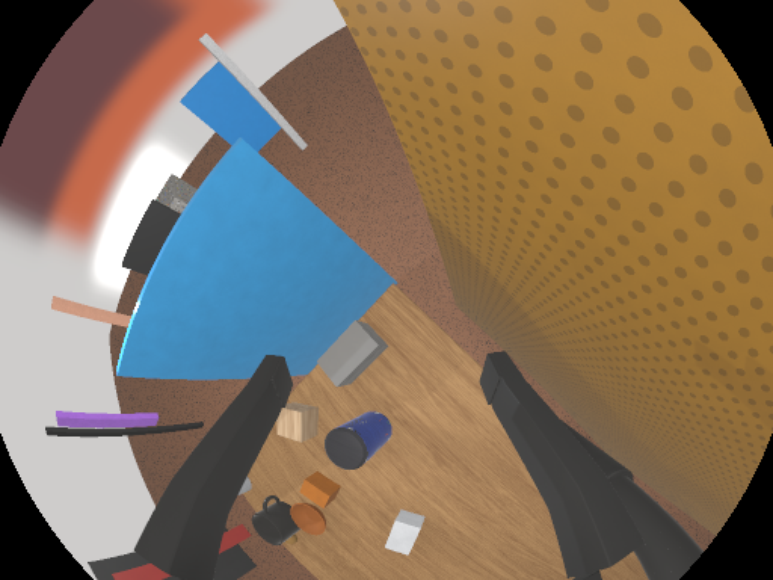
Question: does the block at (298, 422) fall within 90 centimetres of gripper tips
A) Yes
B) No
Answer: A)

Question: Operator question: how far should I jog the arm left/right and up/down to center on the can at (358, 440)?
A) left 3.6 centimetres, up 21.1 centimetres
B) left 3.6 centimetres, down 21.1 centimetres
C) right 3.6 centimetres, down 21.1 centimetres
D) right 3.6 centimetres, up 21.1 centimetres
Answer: B)

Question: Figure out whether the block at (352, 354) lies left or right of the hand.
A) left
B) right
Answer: A)

